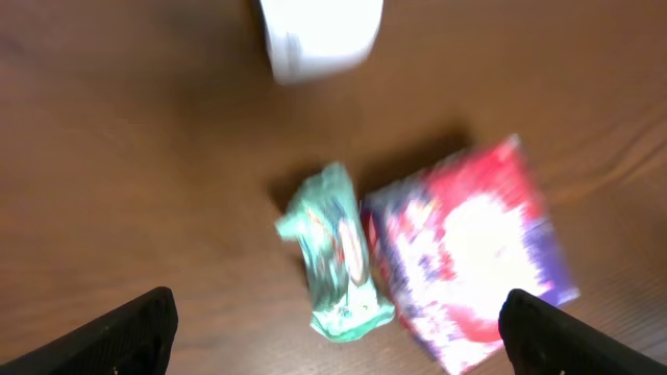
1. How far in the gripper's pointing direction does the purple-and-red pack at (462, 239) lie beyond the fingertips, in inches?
Estimated 4.5 inches.
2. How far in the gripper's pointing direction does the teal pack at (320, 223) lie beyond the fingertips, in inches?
Estimated 4.6 inches.
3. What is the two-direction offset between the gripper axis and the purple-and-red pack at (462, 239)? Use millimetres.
Move 84 millimetres right and 56 millimetres down.
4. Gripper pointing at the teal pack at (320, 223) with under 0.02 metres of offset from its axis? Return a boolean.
False
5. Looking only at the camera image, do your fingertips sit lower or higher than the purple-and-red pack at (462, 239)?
In the camera image, the fingertips appear lower than the purple-and-red pack at (462, 239).
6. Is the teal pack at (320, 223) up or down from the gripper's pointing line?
You'd move down.
